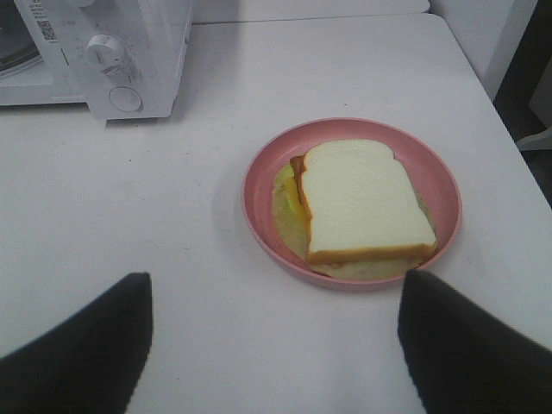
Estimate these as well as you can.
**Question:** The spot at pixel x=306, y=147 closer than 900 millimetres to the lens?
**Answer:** yes

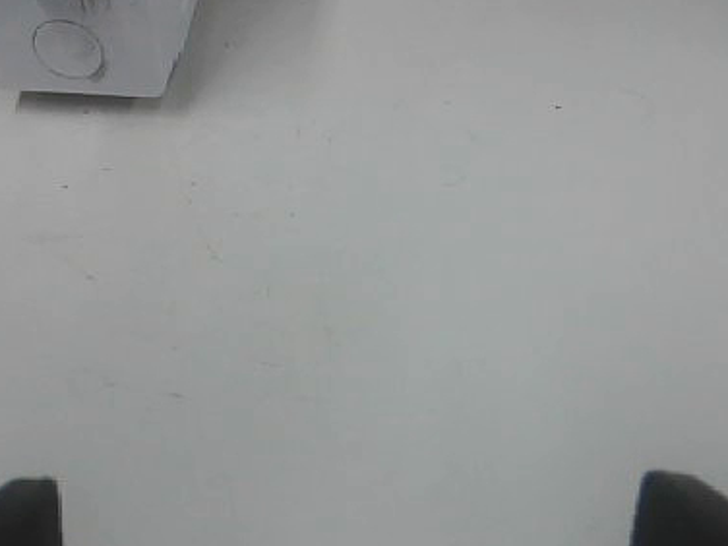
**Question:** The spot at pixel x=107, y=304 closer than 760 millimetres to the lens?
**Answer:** yes

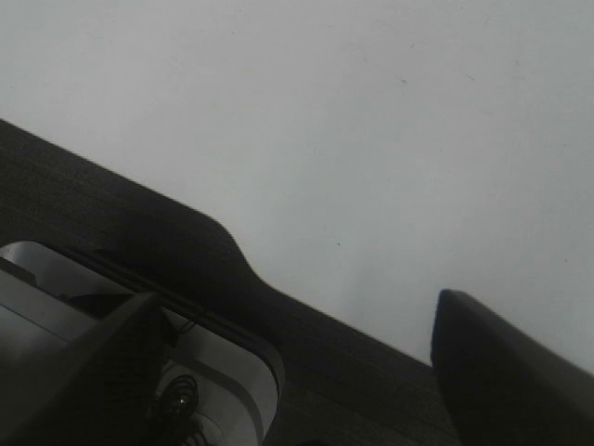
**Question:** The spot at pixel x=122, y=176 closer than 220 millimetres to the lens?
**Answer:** no

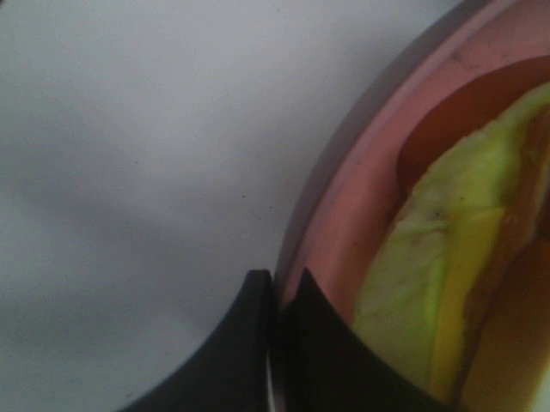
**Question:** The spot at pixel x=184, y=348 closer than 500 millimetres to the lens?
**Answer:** yes

